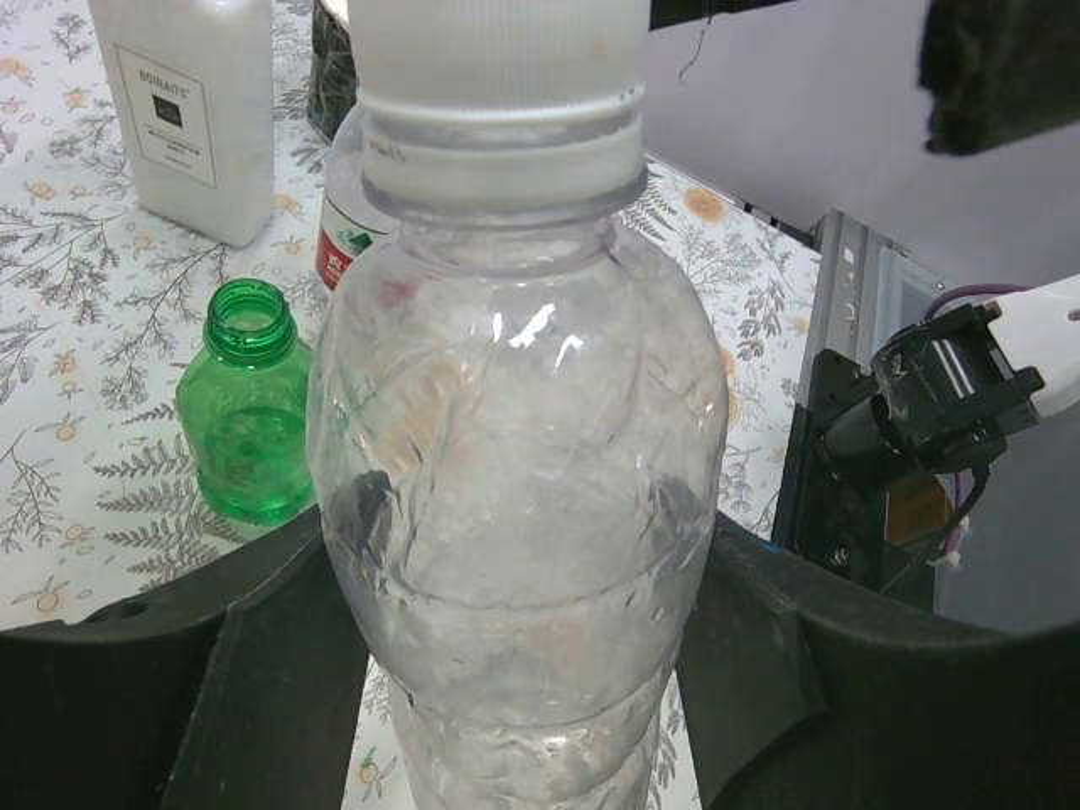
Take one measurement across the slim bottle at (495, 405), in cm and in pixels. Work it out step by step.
Actual size ≈ 5.3 cm
Edges: (309, 405), (726, 405)
Size in the image = 726 − 309 = 417 px
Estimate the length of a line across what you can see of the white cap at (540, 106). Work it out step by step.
Actual size ≈ 2.6 cm
Edges: (363, 106), (638, 106)
Size in the image = 638 − 363 = 275 px
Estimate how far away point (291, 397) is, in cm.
25.9
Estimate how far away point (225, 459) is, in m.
0.272
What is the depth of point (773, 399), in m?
0.511
